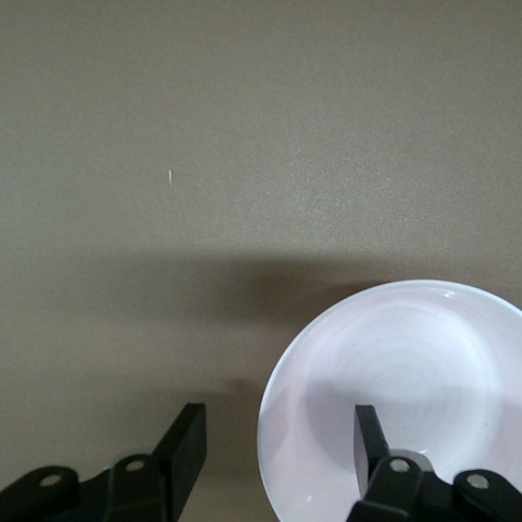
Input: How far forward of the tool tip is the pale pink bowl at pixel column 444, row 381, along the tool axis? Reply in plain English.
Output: Roughly 1.2in.
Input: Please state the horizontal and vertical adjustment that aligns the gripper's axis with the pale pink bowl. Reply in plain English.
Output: 2.9in right and 0.2in up, then it's aligned.
